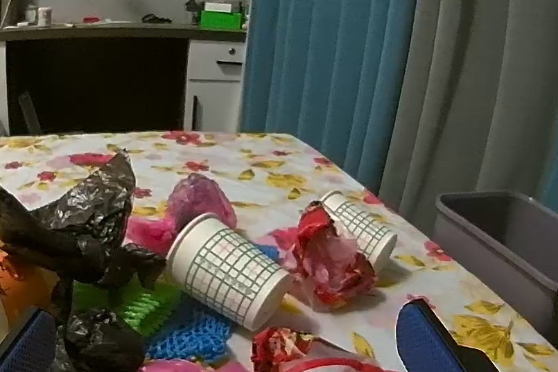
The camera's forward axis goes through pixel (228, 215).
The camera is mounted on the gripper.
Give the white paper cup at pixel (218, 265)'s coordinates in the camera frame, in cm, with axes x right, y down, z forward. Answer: (-0.5, 5.2, 29.6)
